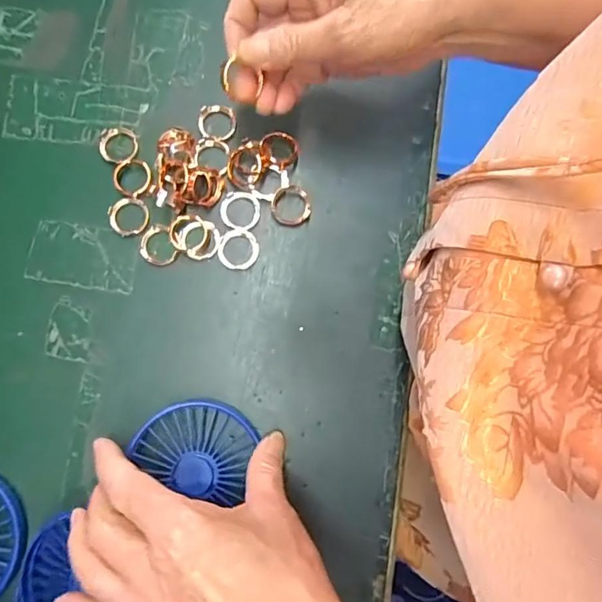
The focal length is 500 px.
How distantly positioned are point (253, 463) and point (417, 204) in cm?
20.7

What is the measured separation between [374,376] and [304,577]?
0.138 metres

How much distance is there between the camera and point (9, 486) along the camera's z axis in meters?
0.320

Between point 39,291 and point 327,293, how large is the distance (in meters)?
0.203

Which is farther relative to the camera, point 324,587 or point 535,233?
point 324,587

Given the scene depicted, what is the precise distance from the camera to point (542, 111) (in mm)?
218

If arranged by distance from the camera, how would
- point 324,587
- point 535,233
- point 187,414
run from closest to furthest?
point 535,233, point 324,587, point 187,414

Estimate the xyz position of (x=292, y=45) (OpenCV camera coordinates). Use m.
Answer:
(-0.005, -0.145, 0.271)

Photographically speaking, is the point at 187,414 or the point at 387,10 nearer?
the point at 387,10

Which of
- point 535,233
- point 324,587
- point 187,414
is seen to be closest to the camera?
point 535,233

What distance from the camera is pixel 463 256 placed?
23.2 centimetres

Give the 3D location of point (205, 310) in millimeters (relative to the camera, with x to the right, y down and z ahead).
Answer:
(-67, 7, 343)

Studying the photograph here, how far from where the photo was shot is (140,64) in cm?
35.8

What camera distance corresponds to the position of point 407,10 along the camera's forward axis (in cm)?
26.1

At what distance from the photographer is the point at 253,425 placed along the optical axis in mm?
333

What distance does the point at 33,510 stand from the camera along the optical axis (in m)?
0.319

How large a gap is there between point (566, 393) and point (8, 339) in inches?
13.04

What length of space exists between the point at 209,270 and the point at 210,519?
0.528 feet

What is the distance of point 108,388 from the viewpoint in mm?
335

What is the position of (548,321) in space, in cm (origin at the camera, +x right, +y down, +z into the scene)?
(10.3, 0.8, 21.4)

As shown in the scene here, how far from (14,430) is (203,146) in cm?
23.3

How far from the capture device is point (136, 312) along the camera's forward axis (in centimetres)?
34.1
